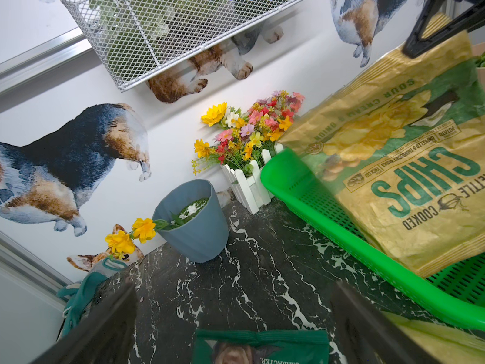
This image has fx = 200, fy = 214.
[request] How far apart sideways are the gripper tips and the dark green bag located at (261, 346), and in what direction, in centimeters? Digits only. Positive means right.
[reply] 3.2
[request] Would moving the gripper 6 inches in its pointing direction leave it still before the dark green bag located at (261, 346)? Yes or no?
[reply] No
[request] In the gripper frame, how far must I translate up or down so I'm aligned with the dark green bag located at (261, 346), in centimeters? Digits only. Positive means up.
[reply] -21.7
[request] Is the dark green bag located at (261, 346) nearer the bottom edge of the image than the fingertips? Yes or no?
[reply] Yes
